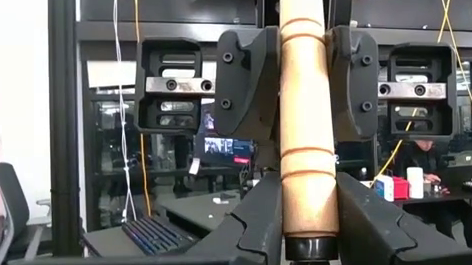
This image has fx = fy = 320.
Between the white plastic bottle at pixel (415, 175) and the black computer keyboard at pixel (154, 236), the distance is one hundred ninety centimetres.
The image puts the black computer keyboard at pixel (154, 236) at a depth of one hundred twenty-three centimetres.
